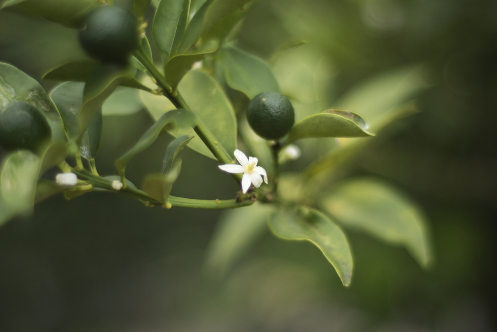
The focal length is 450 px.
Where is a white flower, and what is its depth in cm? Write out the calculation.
Pixel: (247, 170)
Edges: (220, 165), (267, 183)
Size in the image = sqrt((267 - 220)**2 + (183 - 165)**2) = 50 px
Physical size ~ 2.5 cm
Depth = focal length * physical size / size in the image = 450 * 2.5 / 50 = 22.5 cm
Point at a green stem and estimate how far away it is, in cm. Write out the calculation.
Pixel: (153, 201)
Edges: (71, 169), (251, 204)
Size in the image = sqrt((251 - 71)**2 + (204 - 169)**2) = 183 px
Physical size ~ 8.5 cm
Depth = focal length * physical size / size in the image = 450 * 8.5 / 183 = 20.9 cm
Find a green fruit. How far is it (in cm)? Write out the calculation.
Pixel: (109, 35)
Edges: (82, 28), (138, 41)
Size in the image = sqrt((138 - 82)**2 + (41 - 28)**2) = 57 px
Physical size ~ 2.3 cm
Depth = focal length * physical size / size in the image = 450 * 2.3 / 57 = 18.2 cm
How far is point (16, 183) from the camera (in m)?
0.17
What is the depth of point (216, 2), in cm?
20.5
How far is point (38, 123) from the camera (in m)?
0.19
